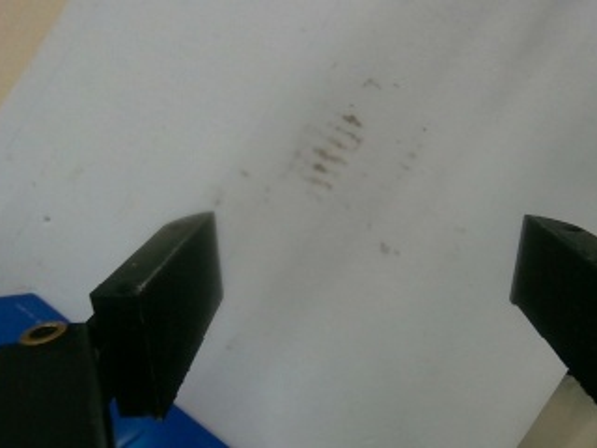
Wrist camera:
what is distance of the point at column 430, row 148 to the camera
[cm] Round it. 30
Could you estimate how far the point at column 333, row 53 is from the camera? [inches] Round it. 13
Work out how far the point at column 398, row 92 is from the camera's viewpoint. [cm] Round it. 31
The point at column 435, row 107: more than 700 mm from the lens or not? no
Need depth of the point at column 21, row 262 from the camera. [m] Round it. 0.35
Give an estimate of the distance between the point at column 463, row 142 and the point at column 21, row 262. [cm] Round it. 37
